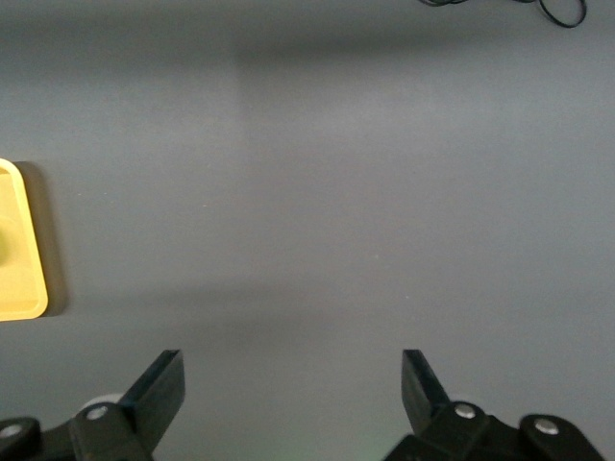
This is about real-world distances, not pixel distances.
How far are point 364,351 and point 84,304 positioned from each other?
19.47 inches

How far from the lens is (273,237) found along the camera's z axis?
2.017ft

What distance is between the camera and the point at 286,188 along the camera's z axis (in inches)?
23.66

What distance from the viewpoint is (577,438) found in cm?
9.2

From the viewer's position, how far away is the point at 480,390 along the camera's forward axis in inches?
25.63

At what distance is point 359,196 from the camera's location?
60.0 cm

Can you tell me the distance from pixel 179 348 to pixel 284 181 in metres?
0.35

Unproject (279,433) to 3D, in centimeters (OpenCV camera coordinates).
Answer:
(-5.6, 36.8, 67.4)

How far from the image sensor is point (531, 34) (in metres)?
0.56

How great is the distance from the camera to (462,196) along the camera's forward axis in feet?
1.96

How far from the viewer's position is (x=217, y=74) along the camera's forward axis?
0.57 metres

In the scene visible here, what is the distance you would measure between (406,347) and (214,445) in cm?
39.7

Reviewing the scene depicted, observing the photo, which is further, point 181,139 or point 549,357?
point 549,357

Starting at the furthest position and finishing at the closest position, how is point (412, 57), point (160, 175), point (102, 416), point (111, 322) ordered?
point (111, 322) → point (160, 175) → point (412, 57) → point (102, 416)

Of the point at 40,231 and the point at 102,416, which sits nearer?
the point at 102,416

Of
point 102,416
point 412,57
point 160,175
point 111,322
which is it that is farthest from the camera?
point 111,322

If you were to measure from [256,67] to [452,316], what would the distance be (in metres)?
0.52

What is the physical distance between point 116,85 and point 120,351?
44.9 centimetres

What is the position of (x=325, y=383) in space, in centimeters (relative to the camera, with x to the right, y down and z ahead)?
(2.7, 26.8, 65.6)

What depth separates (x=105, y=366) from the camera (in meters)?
0.66

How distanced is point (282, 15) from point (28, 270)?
0.59 metres

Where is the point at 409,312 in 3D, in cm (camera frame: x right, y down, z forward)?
(16.9, 13.7, 63.1)

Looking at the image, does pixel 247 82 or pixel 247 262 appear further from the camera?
pixel 247 262
